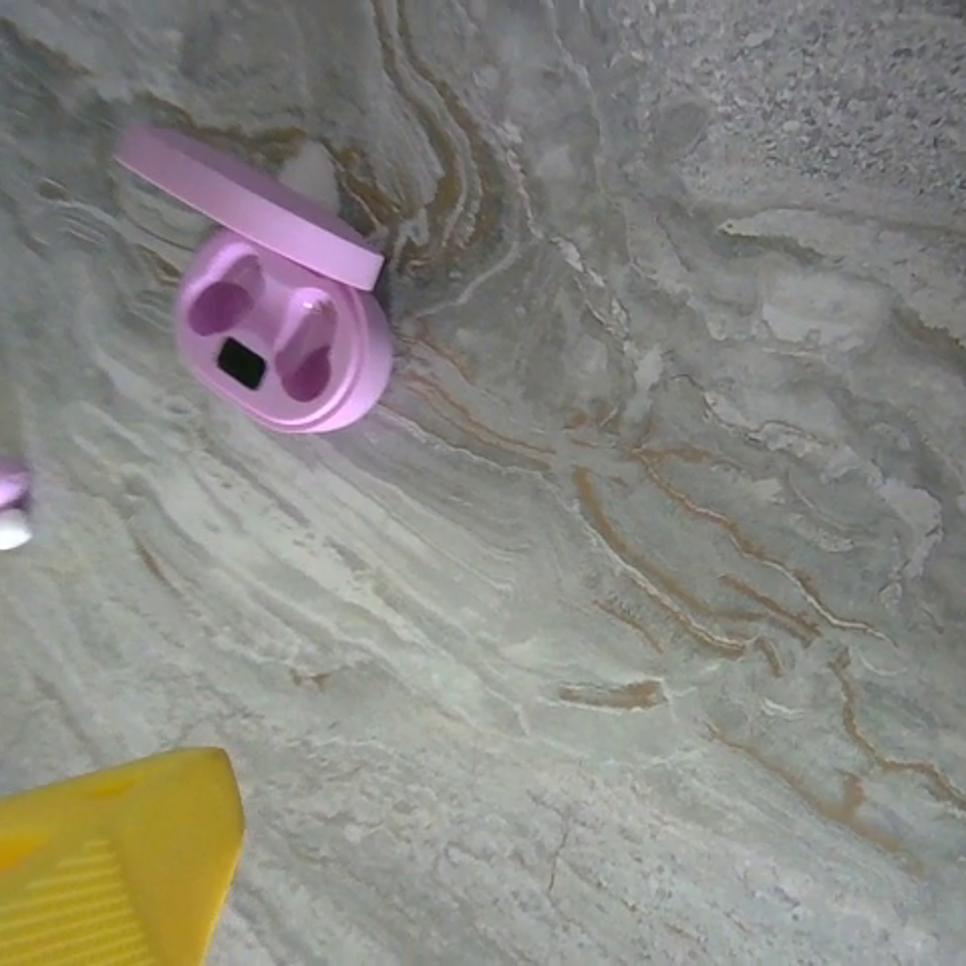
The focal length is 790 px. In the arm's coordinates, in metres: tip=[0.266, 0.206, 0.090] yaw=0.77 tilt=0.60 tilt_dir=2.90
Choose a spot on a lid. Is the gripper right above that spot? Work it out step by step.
Lid: pixel (208, 180)
Spot straight below the gripper: (728, 671)
Offset right in the image ~ -0.082 m
Offset up in the image ~ 0.096 m
Image right, in the arm's axes = (cos(yaw), sin(yaw)) = (cos(0.77), sin(0.77)) = (0.718, 0.696)
Image up, in the arm's axes = (-sin(yaw), cos(yaw)) = (-0.696, 0.718)
Move = offset right * image right + offset up * image up = -0.082 * (0.718, 0.696) + 0.096 * (-0.696, 0.718) = (-0.126, 0.012) m
Target = tip + move = (0.266, 0.206) + (-0.126, 0.012) = (0.140, 0.218) m
Length of the move = sqrt((-0.126)**2 + 0.012**2) = 0.127 m
Lined up (within 0.02 m)? 0.127 >= 0.02, so no
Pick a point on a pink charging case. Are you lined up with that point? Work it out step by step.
Pink charging case: pixel (280, 320)
Spot straight below the gripper: (728, 671)
Offset right in the image ~ -0.097 m
Offset up in the image ~ 0.081 m
Image right, in the arm's axes = (cos(yaw), sin(yaw)) = (cos(0.77), sin(0.77)) = (0.718, 0.696)
Image up, in the arm's axes = (-sin(yaw), cos(yaw)) = (-0.696, 0.718)
Move = offset right * image right + offset up * image up = -0.097 * (0.718, 0.696) + 0.081 * (-0.696, 0.718) = (-0.126, -0.009) m
Target = tip + move = (0.266, 0.206) + (-0.126, -0.009) = (0.140, 0.197) m
Length of the move = sqrt((-0.126)**2 + (-0.009)**2) = 0.126 m
Lined up (within 0.02 m)? 0.126 >= 0.02, so no
